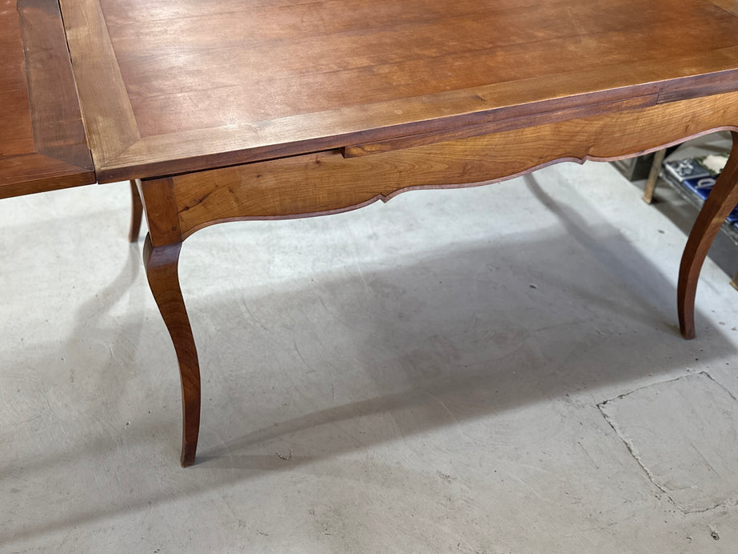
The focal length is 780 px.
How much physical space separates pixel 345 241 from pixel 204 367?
657 millimetres

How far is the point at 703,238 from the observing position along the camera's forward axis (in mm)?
1979

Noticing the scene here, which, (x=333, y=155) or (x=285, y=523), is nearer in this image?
(x=333, y=155)

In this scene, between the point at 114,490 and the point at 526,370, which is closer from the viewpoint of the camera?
the point at 114,490

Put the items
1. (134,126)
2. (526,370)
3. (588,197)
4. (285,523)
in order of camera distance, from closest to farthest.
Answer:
1. (134,126)
2. (285,523)
3. (526,370)
4. (588,197)

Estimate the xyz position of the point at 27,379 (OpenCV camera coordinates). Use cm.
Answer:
(-88, 26, 196)

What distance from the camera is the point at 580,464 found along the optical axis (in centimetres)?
184

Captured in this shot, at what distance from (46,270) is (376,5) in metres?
1.26

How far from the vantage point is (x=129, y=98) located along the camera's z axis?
1395mm

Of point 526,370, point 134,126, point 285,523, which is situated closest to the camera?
point 134,126

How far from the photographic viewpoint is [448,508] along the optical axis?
173 centimetres

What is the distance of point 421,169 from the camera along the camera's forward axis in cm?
149

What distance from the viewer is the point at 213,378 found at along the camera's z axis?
6.56 feet

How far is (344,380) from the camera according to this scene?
6.58 feet

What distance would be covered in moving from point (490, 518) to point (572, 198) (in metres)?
1.30

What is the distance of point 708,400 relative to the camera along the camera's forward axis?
6.58 ft

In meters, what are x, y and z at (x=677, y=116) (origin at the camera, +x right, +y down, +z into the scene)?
(0.63, -0.33, 1.63)

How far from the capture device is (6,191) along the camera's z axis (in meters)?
1.17

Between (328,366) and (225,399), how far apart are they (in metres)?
0.28

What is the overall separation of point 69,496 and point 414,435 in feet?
2.64

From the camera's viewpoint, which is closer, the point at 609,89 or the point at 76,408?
the point at 609,89

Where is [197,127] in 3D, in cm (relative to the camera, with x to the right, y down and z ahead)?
(-30, -26, 133)

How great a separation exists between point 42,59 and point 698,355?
176 centimetres
